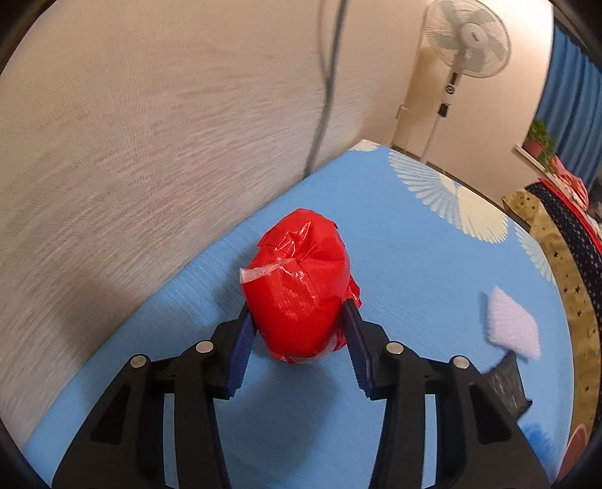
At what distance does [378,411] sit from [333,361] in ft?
0.150

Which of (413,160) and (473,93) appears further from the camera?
(473,93)

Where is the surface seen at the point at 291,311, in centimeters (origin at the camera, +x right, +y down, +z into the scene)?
(-0.5, 2.9, 10.1)

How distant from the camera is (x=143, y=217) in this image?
0.099 m

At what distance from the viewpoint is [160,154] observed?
0.296 feet

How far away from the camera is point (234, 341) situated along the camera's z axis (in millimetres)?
82

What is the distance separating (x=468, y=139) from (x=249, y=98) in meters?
1.453

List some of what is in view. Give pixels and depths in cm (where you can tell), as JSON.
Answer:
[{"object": "fan", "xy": [466, 38]}, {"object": "blue tablecloth", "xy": [414, 263], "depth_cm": 20.5}, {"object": "red plastic wad", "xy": [301, 278], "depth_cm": 10.4}]

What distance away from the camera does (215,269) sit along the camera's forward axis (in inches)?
6.17

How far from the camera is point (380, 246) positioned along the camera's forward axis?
0.212 metres

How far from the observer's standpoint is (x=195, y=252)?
15.5cm

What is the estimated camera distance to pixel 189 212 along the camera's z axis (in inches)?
5.15

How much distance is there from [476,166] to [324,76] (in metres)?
1.428

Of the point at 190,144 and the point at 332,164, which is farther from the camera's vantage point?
the point at 332,164

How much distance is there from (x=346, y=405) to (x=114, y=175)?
0.169 meters

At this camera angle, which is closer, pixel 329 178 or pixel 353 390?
pixel 353 390

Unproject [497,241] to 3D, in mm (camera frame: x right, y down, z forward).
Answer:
(313, -7, 272)

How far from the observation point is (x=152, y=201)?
0.329ft
